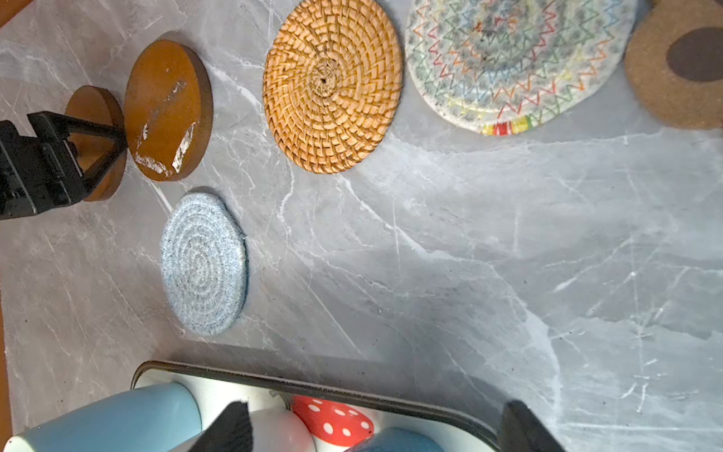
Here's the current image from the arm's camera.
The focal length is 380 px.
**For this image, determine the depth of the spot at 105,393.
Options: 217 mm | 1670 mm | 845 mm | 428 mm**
428 mm

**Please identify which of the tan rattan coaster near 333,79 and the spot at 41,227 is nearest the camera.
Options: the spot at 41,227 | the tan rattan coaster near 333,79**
the tan rattan coaster near 333,79

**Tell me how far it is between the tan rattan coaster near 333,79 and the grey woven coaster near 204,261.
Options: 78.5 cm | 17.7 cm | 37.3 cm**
17.7 cm

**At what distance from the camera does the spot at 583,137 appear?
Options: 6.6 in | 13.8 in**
6.6 in

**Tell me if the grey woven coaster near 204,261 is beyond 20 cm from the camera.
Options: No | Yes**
Yes

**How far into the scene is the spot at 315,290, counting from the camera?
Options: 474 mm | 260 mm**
260 mm

